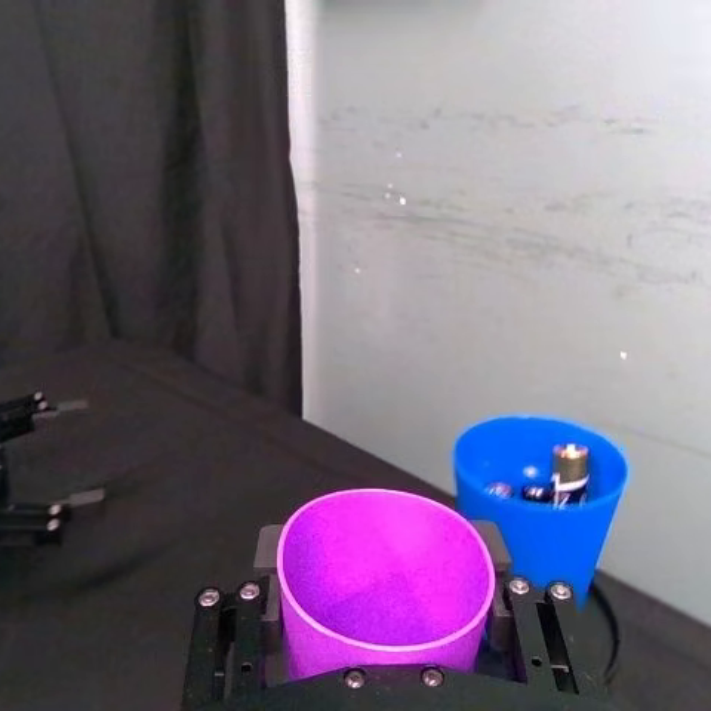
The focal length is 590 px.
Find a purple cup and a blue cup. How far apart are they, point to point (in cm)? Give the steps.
Purple cup: pixel (387, 573), depth ≈ 16.5 cm
Blue cup: pixel (554, 544), depth ≈ 19.8 cm
Offset in the image plane ≈ 6.0 cm
Depth offset = 19.8 − 16.5 = 3.3 cm
Straight-line distance = √(offset in the image plane² + depth offset²) = √(6.0² + 3.3²) = 6.8 cm
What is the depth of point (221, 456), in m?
0.558
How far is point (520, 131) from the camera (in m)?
0.663
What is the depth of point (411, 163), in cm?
78.2
